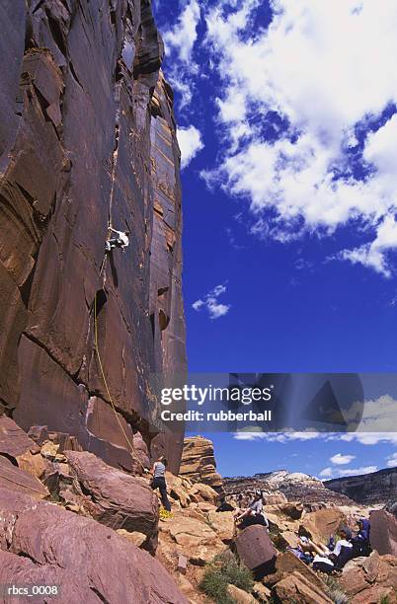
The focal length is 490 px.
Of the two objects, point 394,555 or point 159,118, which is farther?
point 159,118

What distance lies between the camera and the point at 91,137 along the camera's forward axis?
15594mm

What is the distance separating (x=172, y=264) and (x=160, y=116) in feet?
34.0

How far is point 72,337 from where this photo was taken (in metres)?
13.1

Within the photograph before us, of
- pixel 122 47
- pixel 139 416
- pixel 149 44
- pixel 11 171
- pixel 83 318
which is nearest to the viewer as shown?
pixel 11 171

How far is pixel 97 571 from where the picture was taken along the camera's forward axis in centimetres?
436

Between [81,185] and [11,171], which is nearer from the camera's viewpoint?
[11,171]

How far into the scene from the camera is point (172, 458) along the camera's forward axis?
1004 inches

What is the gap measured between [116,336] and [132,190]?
7550 mm

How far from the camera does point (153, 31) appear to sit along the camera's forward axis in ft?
96.4

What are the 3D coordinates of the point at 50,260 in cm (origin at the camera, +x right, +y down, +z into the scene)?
(-355, -101, 1173)

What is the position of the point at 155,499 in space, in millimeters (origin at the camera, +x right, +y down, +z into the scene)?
(-833, 3841, 9461)

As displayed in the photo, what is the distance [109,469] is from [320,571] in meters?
7.03

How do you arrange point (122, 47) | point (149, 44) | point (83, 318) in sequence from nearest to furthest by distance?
point (83, 318), point (122, 47), point (149, 44)

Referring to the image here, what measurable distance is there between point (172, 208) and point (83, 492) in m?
24.6

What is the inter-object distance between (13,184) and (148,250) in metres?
15.8

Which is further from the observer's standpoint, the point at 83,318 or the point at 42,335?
the point at 83,318

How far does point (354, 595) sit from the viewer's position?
466 inches

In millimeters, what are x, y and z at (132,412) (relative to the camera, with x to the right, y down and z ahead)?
(-2470, 4142, 18344)

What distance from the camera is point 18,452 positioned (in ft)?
27.4

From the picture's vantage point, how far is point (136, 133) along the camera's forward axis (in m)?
24.3

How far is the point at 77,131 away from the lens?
14211 mm

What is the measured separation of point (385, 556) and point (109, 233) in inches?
528
